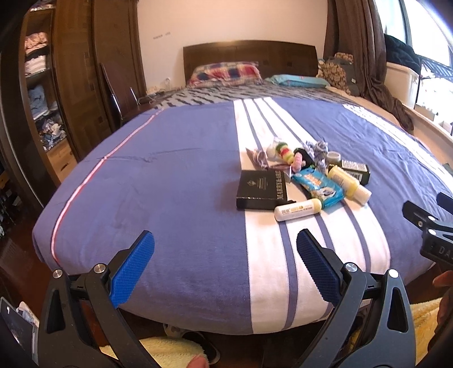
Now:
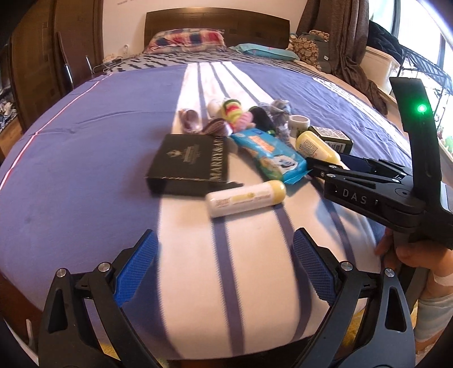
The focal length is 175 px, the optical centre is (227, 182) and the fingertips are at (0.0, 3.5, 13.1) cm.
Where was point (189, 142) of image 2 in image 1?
[260, 175]
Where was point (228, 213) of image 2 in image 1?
[288, 218]
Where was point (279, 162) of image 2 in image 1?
[323, 192]
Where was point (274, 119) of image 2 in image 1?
[315, 156]
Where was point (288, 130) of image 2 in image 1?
[325, 165]
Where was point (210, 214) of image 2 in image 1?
[277, 219]
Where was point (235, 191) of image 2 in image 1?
[292, 205]
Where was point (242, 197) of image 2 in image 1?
[296, 208]
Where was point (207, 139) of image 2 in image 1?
[272, 174]
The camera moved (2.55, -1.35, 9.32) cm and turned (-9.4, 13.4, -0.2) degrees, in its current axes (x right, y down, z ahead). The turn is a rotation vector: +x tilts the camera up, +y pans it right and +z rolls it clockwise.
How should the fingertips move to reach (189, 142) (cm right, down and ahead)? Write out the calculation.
Same point in image 1: (260, 175)
Lens distortion: small
Without the rotation = (260, 175) rotated by (9.4, -13.4, 0.2) degrees = (219, 146)
Disparity in x = 219 - 189 = 30 px
Pixels from centre = 219 - 227 = -8 px
Depth = (focal length × move right - pixels from centre × move ahead) / disparity = (175 × 2.55 - (-8) × 9.32) / 30 = (446.25 - (-74.56)) / 30 = 520.81 / 30 = 17.4 cm
Right of the camera ≈ -3.9 cm
Down from the camera ≈ -4.1 cm
Offset = (right, down, depth) - fingertips = (-3.9, -4.1, 17.4) - (0.0, 3.5, 13.1) = (-3.9, -7.6, 4.3) cm
Between the fingers? no
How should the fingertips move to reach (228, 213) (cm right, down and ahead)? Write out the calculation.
Same point in image 1: (288, 218)
Lens distortion: too large to triangulate
Depth by eye ≈ 13.1 cm
Right of the camera = (x - centre x) × depth / focal length = (228 - 227) × 13.1 / 175 = 0.1 cm
Down from the camera = (y - centre y) × depth / focal length = (213 - 182) × 13.1 / 175 = 2.3 cm
Offset = (right, down, depth) - fingertips = (0.1, 2.3, 13.1) - (0.0, 3.5, 13.1) = (0.1, -1.2, 0.0) cm
Between the fingers? maybe
